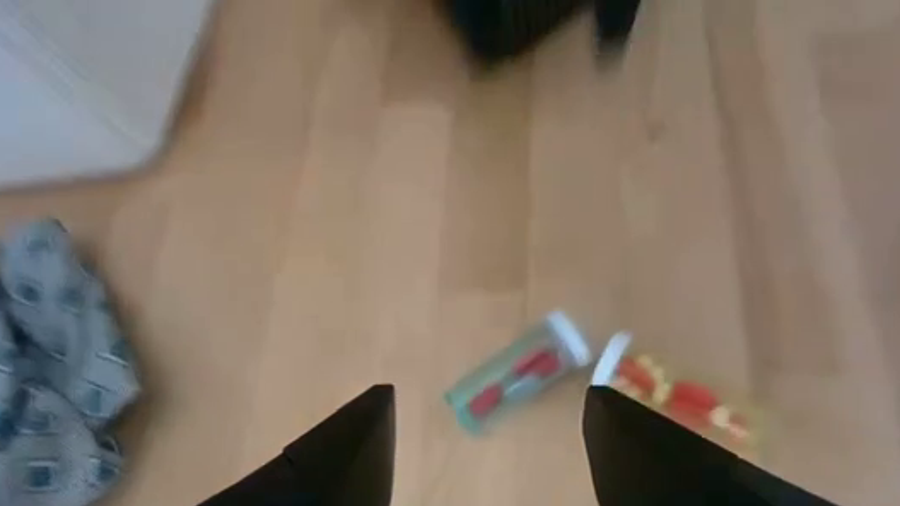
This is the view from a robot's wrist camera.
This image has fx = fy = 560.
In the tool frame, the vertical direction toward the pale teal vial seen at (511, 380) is down.
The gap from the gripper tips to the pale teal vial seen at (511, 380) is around 13.9 cm.
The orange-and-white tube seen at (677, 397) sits 14.6 cm from the gripper's fingertips.
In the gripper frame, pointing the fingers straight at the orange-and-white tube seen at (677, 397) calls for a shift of 8.9 cm to the right and 5.4 cm down.
